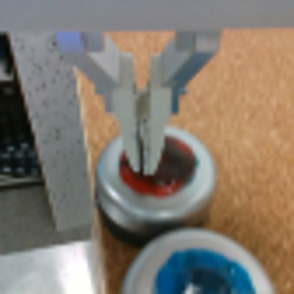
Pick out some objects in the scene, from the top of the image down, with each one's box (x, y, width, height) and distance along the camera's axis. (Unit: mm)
- silver metal container: [98, 126, 119, 112], 187 mm
- silver metal container: [122, 228, 154, 66], 157 mm

